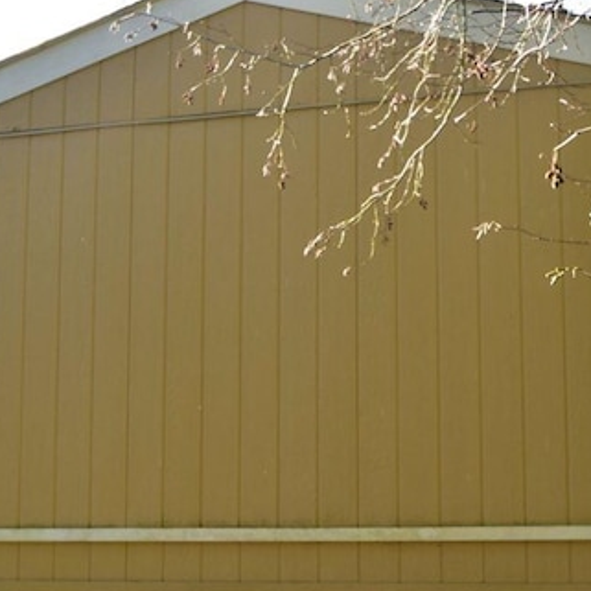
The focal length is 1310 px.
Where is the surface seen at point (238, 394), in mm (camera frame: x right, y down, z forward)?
(-280, 487, 6421)

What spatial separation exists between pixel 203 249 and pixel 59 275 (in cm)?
78

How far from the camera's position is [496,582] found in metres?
5.97

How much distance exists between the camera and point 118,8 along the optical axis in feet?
22.5

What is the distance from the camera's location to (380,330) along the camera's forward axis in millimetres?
6318

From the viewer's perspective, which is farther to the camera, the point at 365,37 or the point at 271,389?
the point at 271,389

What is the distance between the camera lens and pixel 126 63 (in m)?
6.88

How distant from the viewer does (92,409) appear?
21.6ft

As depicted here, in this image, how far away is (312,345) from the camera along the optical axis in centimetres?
638

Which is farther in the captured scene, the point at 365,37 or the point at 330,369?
the point at 330,369

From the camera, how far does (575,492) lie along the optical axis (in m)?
5.97

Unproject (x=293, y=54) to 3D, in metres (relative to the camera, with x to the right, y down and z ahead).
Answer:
(-0.01, -1.19, 6.64)

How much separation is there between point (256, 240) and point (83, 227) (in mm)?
934

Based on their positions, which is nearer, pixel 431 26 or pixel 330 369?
pixel 431 26

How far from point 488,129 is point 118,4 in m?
2.08

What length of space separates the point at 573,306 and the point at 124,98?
2.53 m

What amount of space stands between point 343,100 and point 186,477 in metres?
2.01

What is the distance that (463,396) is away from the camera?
6164 mm

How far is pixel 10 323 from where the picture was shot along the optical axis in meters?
6.78

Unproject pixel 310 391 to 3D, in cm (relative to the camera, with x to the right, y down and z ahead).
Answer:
(7, 46, 634)

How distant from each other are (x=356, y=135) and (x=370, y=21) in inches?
21.6
